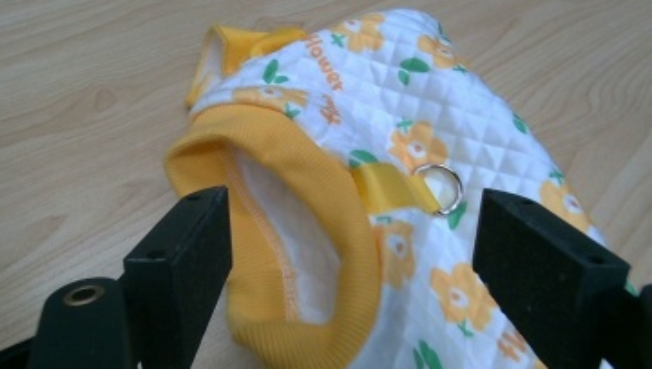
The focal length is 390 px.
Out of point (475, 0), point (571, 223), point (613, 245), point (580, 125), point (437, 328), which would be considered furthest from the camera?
point (475, 0)

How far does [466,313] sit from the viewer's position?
5.96 inches

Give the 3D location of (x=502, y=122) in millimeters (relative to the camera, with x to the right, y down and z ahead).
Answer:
(78, -28, 176)

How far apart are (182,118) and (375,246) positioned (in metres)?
0.128

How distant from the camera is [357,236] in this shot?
134 millimetres

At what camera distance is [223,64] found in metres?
0.207

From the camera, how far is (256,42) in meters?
0.205

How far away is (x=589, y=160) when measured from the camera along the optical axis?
0.703 ft

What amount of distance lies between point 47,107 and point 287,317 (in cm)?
16.7

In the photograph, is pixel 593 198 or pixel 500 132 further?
pixel 593 198

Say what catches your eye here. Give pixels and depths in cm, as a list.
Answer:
- small quilted white garment (402, 147): 19.1 cm
- quilted flowered garment (439, 138): 18.5 cm

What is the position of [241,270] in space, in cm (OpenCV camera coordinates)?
(-3.2, 3.2, 14.5)

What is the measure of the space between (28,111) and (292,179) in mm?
153

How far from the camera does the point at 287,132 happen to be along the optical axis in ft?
0.492

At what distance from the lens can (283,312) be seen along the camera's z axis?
14.1 centimetres

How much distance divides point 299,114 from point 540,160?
0.104m

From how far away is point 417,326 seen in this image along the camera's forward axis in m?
0.127

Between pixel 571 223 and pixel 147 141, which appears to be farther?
pixel 147 141
